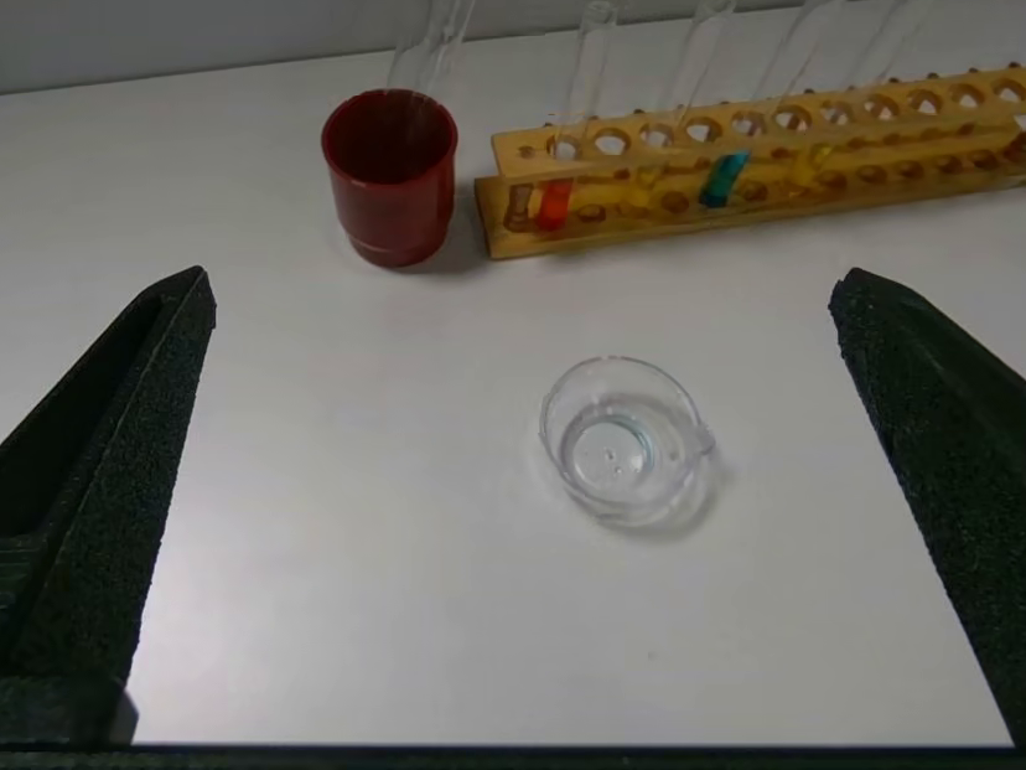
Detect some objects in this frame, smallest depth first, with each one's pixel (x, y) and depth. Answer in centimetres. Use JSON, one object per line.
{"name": "clear glass beaker", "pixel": [623, 438], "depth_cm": 47.2}
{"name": "dark red cup", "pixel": [388, 154], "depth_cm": 52.2}
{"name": "glass test tube", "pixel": [600, 17], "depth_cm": 62.4}

